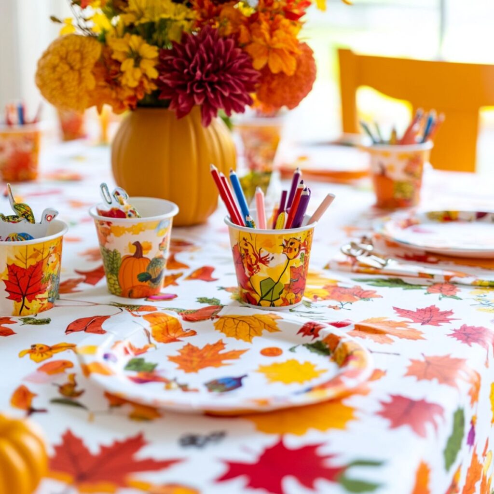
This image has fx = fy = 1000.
**Question:** How long is the leaf-printed paper cup at (136,246) please? Round it.
**Answer:** 10 cm

**Question:** How long is it, the paper plate at (225,363)? Round it.
**Answer:** 23 cm

**Question:** which is nearer, the yellow pumpkin-shaped vase at (172,159) or the leaf-printed paper cup at (136,246)
**Answer:** The leaf-printed paper cup

